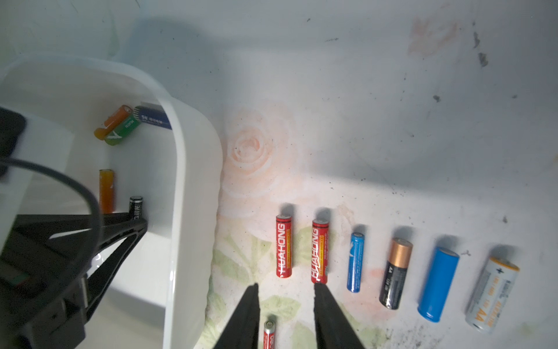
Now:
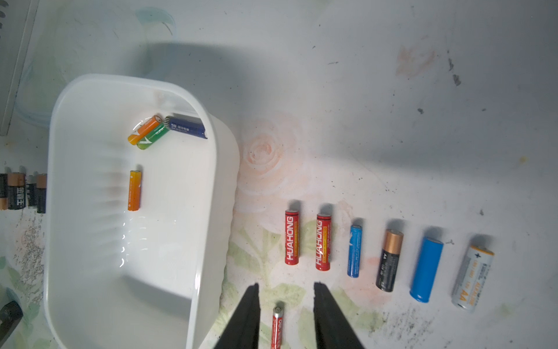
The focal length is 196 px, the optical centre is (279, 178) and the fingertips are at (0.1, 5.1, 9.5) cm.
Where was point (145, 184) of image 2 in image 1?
[117, 185]
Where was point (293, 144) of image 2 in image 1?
[285, 139]
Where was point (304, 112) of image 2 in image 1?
[297, 101]
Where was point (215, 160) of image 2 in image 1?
[185, 156]
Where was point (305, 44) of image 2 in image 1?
[299, 16]
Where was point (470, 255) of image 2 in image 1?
[490, 269]
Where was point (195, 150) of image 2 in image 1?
[170, 146]
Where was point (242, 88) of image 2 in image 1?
[224, 72]
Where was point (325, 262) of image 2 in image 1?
[321, 275]
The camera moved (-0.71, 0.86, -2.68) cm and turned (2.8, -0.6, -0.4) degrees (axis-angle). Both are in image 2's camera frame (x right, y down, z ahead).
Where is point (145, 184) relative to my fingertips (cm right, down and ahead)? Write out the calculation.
Same point in image 1: (117, 185)
Lens distortion: small
Without the rotation = (117, 185) rotated by (-2.8, 0.6, 0.4) degrees = (120, 193)
Shift in x = 120 − 145 = -25 px
Pixels from centre = 120 − 279 = -159 px
Depth = (focal length × move right − pixels from centre × move ahead) / shift = (196 × (-0.71) − (-159) × (-2.68)) / (-25) = (-139.16 − 426.12) / (-25) = -565.28 / (-25) = 22.6 cm
Right of the camera = (x − centre x) × depth / focal length = (145 − 279) × 22.6 / 196 = -15.5 cm
Down from the camera = (y − centre y) × depth / focal length = (184 − 178) × 22.6 / 196 = 0.7 cm
Offset = (right, down, depth) − fingertips = (-15.5, 0.7, 22.6) − (0.1, 5.1, 9.5) = (-15.6, -4.4, 13.1) cm
Is that point where the fingertips would close? no
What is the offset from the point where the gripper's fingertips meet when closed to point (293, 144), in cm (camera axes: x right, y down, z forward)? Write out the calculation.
Same point in image 1: (285, 139)
Lens distortion: small
Without the rotation = (285, 139) rotated by (-2.8, 0.6, 0.4) degrees = (287, 149)
Shift in x = 287 − 293 = -6 px, too small to triangulate
Depth ≈ 18.9 cm
Right of the camera ≈ 1.4 cm
Down from the camera ≈ -3.1 cm
Offset = (right, down, depth) − fingertips = (1.4, -3.1, 18.9) − (0.1, 5.1, 9.5) = (1.3, -8.2, 9.4) cm
Is that point where the fingertips would close? no
